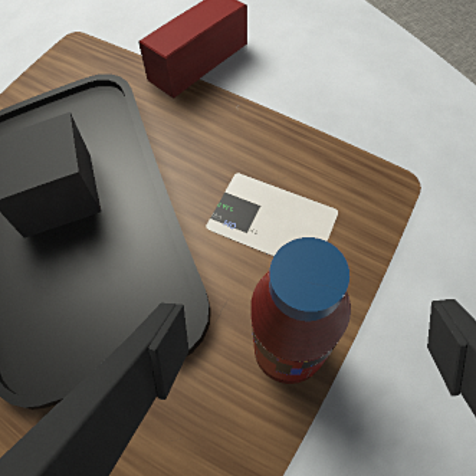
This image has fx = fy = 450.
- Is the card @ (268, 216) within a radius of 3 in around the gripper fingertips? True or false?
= False.
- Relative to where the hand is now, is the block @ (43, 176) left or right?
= left
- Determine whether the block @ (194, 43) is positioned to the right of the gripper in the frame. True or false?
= False.
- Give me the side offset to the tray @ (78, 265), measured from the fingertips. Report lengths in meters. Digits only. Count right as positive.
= -0.164
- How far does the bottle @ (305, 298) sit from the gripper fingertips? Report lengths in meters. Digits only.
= 0.036
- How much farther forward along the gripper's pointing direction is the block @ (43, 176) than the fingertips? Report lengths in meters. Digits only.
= 0.151
